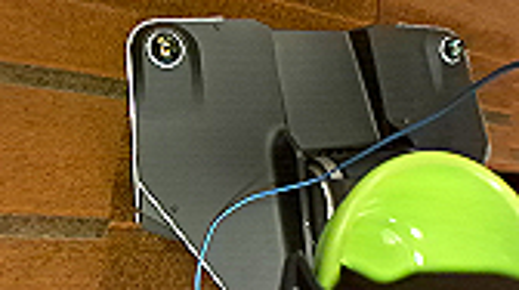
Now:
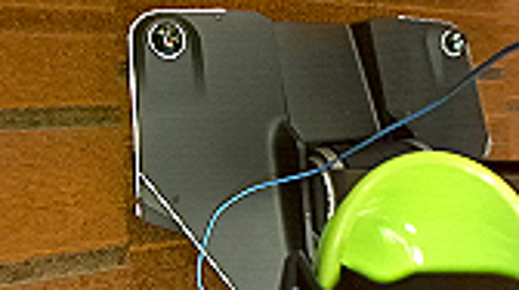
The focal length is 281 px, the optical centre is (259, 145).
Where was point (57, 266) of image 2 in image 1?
[34, 227]
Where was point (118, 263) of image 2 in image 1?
[96, 236]
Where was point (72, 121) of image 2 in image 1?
[81, 88]
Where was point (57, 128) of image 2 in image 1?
[64, 90]
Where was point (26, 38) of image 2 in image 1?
[52, 0]
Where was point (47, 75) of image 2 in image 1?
[65, 38]
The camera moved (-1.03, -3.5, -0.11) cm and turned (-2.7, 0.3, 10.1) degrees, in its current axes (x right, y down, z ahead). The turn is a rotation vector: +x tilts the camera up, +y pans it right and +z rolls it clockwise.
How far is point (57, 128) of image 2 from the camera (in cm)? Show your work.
Same point in image 1: (64, 90)
Lens distortion: small
Without the rotation = (64, 90) rotated by (2.7, -0.3, -10.1) degrees = (52, 112)
Disparity in y = 112 − 128 = -16 px
Pixels from centre = 112 − 145 = -33 px
Depth = (focal length × move down − pixels from centre × move ahead) / disparity = (281 × (-3.5) − (-33) × (-0.11)) / (-16) = (-983.5 − 3.63) / (-16) = -987.13 / (-16) = 61.7 cm
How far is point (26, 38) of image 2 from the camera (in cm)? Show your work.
Same point in image 1: (52, 0)
Lens distortion: small
Without the rotation = (52, 0) rotated by (2.7, -0.3, -10.1) degrees = (21, 22)
Disparity in y = 22 − 38 = -16 px
Pixels from centre = 22 − 145 = -123 px
Depth = (focal length × move down − pixels from centre × move ahead) / disparity = (281 × (-3.5) − (-123) × (-0.11)) / (-16) = (-983.5 − 13.53) / (-16) = -997.03 / (-16) = 62.3 cm
